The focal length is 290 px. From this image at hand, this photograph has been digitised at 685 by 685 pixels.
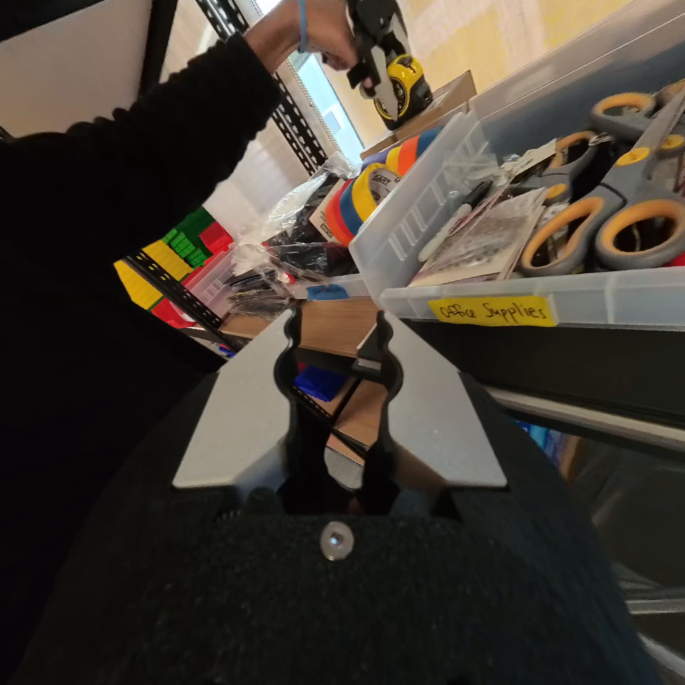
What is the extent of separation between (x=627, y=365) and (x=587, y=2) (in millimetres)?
686

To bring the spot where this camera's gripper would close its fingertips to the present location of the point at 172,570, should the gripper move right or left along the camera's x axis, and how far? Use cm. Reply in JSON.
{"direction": "left", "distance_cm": 2.6}

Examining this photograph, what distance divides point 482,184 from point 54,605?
406mm

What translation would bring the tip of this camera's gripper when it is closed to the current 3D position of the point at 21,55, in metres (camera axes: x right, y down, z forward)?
(-0.697, -0.610, 0.473)

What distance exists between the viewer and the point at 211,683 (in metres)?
0.04

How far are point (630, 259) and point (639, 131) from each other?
157 millimetres

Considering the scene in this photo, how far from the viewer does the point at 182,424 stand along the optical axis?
0.248ft

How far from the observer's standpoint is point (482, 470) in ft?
0.21

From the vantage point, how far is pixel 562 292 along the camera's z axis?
0.16 m

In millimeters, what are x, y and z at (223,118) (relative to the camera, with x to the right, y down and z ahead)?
(-162, -304, 389)

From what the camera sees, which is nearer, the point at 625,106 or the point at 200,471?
the point at 200,471

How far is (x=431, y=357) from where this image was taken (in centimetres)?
10.0

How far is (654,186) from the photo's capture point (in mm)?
179

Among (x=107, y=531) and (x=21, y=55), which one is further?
(x=21, y=55)

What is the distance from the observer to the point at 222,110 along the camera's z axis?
38.6 centimetres

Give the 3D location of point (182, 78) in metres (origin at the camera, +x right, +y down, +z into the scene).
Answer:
(-0.204, -0.336, 0.366)

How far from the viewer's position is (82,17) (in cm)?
65.8

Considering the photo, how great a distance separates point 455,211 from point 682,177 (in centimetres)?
17.3

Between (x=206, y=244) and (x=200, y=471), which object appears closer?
(x=200, y=471)

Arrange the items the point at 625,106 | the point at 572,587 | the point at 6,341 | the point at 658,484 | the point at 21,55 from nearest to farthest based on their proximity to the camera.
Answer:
the point at 572,587
the point at 6,341
the point at 625,106
the point at 658,484
the point at 21,55

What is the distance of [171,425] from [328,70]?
979 millimetres

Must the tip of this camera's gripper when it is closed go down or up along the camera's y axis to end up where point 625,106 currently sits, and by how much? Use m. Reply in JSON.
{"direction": "up", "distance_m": 0.201}

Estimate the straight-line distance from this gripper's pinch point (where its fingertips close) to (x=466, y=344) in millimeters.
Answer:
137

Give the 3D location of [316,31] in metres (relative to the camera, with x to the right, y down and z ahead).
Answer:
(-0.037, -0.443, 0.409)

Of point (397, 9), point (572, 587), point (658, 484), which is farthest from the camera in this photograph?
point (397, 9)

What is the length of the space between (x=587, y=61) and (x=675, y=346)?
0.30 meters

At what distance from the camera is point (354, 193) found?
14.60 inches
